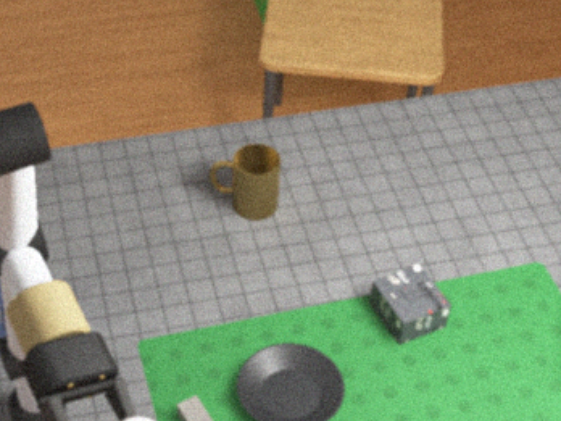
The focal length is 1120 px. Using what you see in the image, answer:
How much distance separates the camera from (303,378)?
1.535m

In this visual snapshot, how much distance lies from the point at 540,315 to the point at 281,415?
424mm

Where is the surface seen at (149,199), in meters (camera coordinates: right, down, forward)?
(-0.209, -0.018, 1.767)

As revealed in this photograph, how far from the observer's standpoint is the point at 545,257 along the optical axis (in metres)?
1.723

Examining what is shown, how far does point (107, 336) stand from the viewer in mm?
1573

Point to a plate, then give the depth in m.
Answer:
(290, 387), 1.523 m

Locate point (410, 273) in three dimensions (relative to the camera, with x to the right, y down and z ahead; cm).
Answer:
(18.6, 9.1, 161.6)

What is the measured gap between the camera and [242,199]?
172.0 centimetres

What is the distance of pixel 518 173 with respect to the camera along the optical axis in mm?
1850

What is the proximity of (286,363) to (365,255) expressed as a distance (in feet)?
0.809

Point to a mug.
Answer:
(252, 189)

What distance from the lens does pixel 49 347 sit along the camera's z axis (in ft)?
3.441

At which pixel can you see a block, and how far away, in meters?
(195, 418), 1.456 meters

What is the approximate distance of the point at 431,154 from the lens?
1873 mm

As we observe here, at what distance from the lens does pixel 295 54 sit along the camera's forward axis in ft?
8.850
